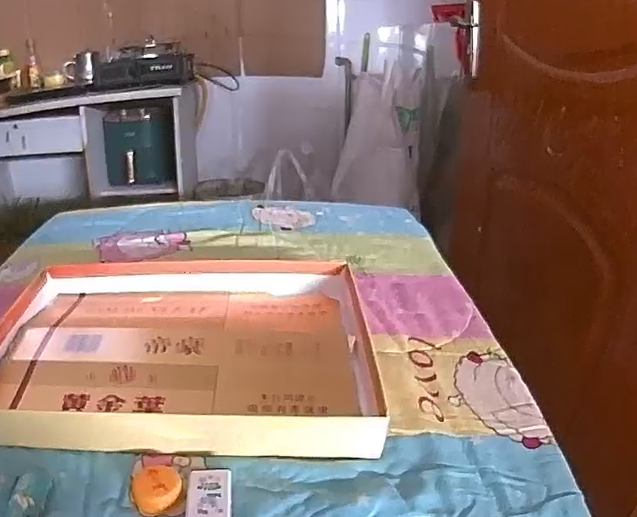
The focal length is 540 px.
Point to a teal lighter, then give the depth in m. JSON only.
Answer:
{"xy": [28, 499], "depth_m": 0.259}

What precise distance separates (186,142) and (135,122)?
196 mm

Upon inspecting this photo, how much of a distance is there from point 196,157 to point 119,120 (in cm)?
39.0

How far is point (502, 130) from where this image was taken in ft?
3.25

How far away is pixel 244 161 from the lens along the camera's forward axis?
7.423ft

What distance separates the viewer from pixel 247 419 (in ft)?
0.99

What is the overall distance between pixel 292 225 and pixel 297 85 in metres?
1.62

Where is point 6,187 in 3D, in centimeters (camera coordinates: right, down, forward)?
(-125.4, -35.9, 196.8)

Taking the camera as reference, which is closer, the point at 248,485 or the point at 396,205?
the point at 248,485

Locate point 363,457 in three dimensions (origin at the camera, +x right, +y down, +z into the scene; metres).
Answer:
(0.031, 0.122, 0.322)

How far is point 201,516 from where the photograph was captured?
0.26 metres

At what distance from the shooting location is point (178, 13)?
2.04 metres

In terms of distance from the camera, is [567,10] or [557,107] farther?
[557,107]

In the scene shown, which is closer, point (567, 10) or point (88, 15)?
point (567, 10)

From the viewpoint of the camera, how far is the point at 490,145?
1.05 m

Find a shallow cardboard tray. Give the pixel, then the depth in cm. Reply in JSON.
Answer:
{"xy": [161, 437], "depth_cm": 30.7}

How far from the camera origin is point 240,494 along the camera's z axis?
284mm

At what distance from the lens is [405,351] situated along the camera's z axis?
17.45 inches

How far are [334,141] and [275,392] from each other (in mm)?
1978
